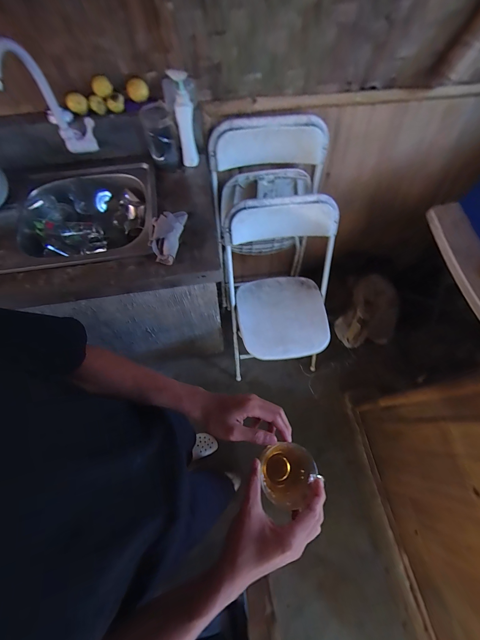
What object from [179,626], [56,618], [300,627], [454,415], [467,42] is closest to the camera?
[179,626]

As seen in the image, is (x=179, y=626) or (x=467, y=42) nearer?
(x=179, y=626)

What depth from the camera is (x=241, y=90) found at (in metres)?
0.881

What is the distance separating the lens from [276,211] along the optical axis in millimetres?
957

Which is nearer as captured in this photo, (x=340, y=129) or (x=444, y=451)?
(x=444, y=451)

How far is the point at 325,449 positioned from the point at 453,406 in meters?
0.768

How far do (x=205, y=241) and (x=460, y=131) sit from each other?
120.5 centimetres

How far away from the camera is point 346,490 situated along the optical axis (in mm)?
1251

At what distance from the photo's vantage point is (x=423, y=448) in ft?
2.950

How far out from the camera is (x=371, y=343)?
1.496 meters

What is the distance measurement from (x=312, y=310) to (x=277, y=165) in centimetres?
61.4

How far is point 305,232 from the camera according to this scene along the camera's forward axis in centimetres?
103.6

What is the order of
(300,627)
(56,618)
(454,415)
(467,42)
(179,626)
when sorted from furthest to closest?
(300,627)
(467,42)
(454,415)
(56,618)
(179,626)

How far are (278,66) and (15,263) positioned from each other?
100.3 centimetres

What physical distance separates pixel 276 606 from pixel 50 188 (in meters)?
1.839

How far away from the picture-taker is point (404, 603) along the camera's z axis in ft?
3.512

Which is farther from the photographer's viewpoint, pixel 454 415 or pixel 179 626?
pixel 454 415

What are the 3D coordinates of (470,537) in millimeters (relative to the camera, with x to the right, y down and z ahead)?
(681, 643, 771)

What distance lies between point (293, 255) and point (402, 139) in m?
0.643

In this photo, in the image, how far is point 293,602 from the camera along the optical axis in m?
1.094

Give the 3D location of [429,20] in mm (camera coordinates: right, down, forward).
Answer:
(584, -925, 804)

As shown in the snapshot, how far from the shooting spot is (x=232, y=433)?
0.382 m

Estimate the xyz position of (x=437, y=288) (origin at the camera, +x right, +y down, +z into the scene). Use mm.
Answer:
(1040, -166, 1372)
